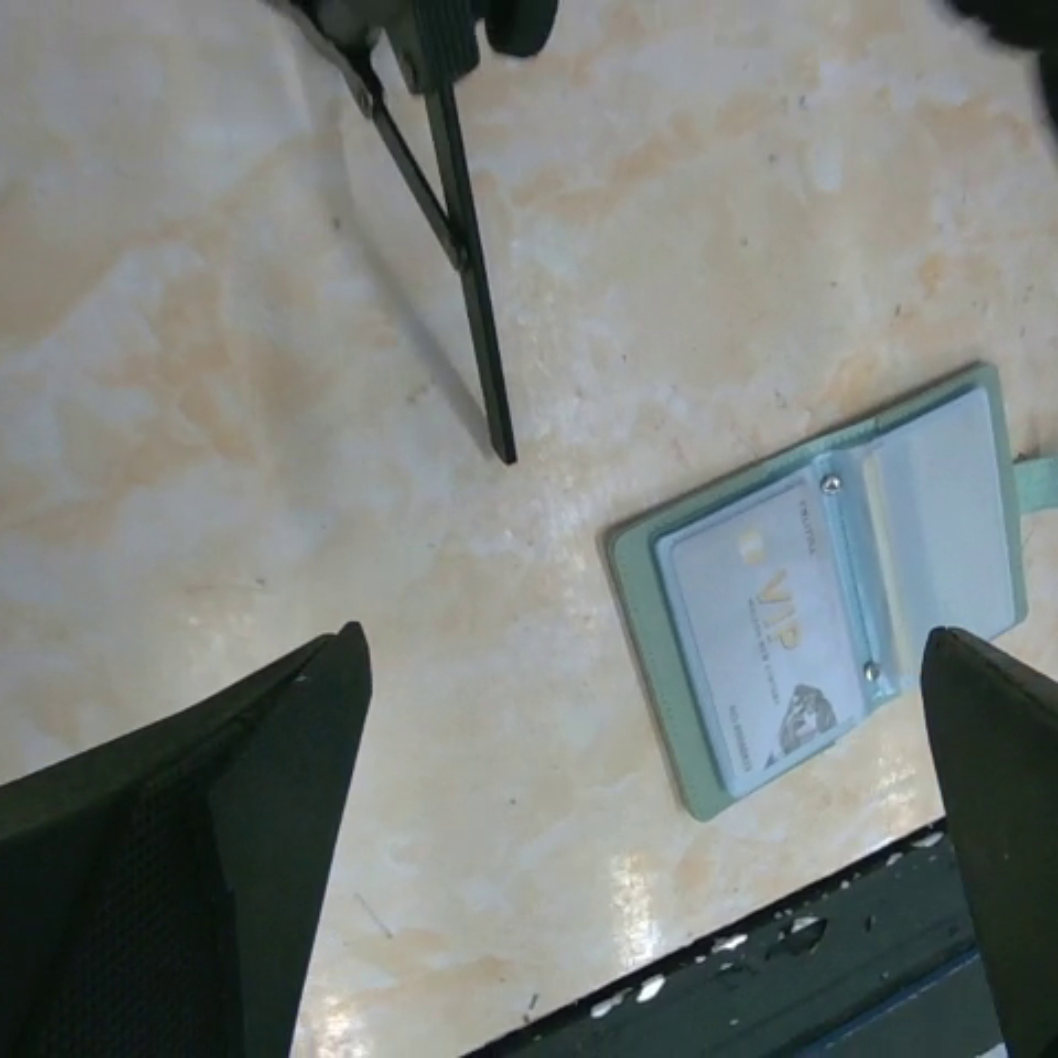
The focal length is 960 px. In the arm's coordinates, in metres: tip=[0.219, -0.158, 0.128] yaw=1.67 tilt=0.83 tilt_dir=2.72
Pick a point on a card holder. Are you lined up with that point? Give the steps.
Card holder: pixel (792, 574)
Going straight down, the gripper lands at: (426, 534)
Error right in the picture ~ 0.114 m
Error up in the picture ~ -0.020 m
Picture right, in the arm's axes = (cos(yaw), sin(yaw)) = (cos(1.67), sin(1.67)) = (-0.099, 0.995)
Picture up, in the arm's axes = (-sin(yaw), cos(yaw)) = (-0.995, -0.099)
Move = error right * picture right + error up * picture up = 0.114 * (-0.099, 0.995) + (-0.020) * (-0.995, -0.099) = (0.009, 0.115) m
Target = tip + move = (0.219, -0.158) + (0.009, 0.115) = (0.228, -0.043) m
Distance to move = sqrt(0.009**2 + 0.115**2) = 0.115 m
Lined up (within 0.02 m)? 0.115 >= 0.02, so no
